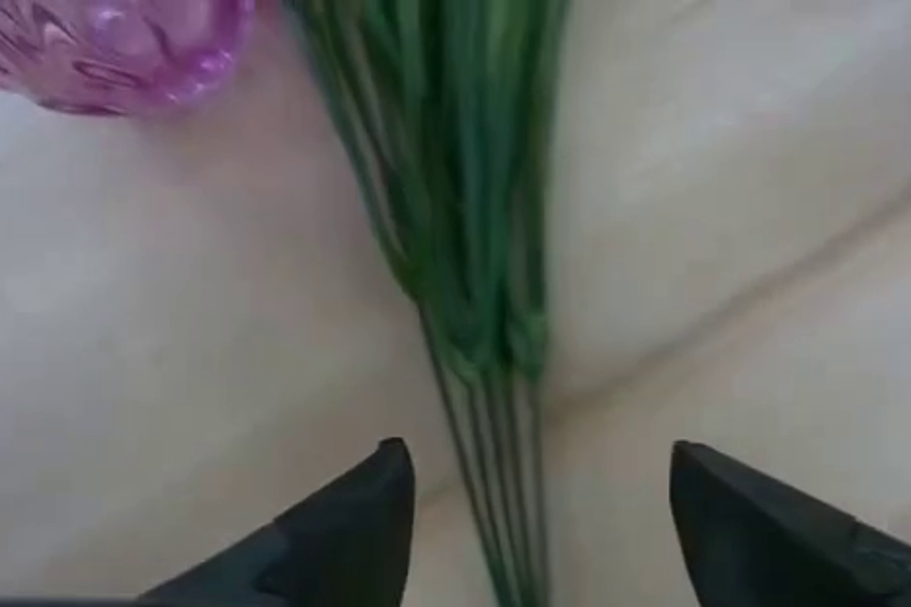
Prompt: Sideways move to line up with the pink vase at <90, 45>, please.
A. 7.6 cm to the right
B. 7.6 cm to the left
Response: B

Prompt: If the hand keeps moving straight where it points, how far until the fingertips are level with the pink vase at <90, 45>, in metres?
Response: 0.019 m

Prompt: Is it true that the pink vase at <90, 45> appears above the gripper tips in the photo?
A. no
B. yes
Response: B

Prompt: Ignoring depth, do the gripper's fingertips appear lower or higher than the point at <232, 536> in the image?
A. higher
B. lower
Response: A

